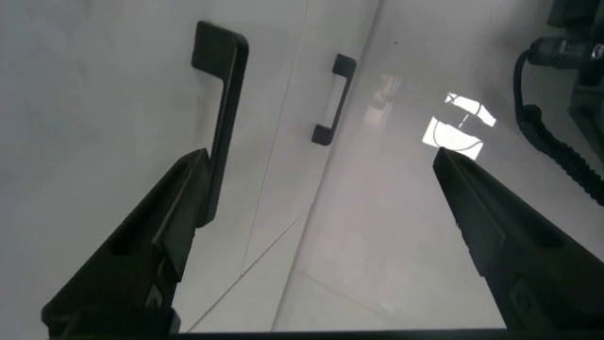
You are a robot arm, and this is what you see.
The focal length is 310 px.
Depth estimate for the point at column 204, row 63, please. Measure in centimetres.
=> 14.4 cm from the camera.
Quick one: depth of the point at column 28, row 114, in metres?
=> The camera is 0.086 m from the point at column 28, row 114.
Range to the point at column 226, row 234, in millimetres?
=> Its depth is about 267 mm.
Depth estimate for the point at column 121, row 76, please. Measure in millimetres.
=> I'd estimate 107 mm.
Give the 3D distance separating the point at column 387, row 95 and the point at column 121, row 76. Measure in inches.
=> Roughly 19.1 in.
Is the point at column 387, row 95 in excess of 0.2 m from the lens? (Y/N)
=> Y
